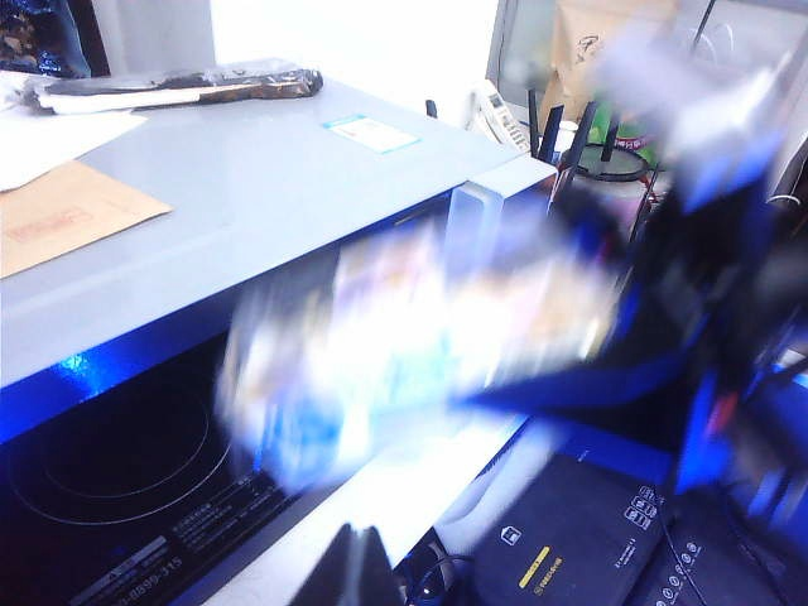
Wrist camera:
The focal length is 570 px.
**Question:** How far is the tan envelope located at column 63, row 213 from the end of the gripper fingers?
a. 0.477 meters b. 0.261 meters
**Answer:** b

**Question:** Could you work out how far sideways the hand has to go to line up with the dark wrapped packet located at column 190, row 83?
a. 0.163 meters to the left b. 0.163 meters to the right
**Answer:** a

**Question:** I need the approach-axis distance from the fingertips to the dark wrapped packet located at column 190, row 83.
a. 0.777 meters b. 1.538 meters c. 0.393 meters
**Answer:** c

